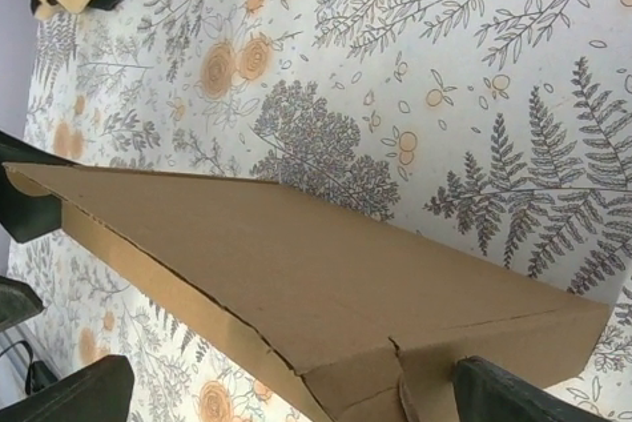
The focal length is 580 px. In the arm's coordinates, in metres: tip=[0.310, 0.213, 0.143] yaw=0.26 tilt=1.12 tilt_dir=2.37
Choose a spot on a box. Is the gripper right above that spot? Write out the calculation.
Box: at (346, 308)
Going straight down, the gripper lands at: (292, 366)
Gap right in the picture ~ 0.004 m
Gap up in the picture ~ 0.015 m
Picture right, in the arm's axes = (cos(yaw), sin(yaw)) = (cos(0.26), sin(0.26)) = (0.966, 0.257)
Picture up, in the arm's axes = (-sin(yaw), cos(yaw)) = (-0.257, 0.966)
Move = gap right * picture right + gap up * picture up = 0.004 * (0.966, 0.257) + 0.015 * (-0.257, 0.966) = (0.000, 0.016) m
Goal = tip + move = (0.310, 0.213) + (0.000, 0.016) = (0.310, 0.229) m
Distance to move = sqrt(0.000**2 + 0.016**2) = 0.016 m
Lined up (within 0.02 m)? 0.016 < 0.02, so yes
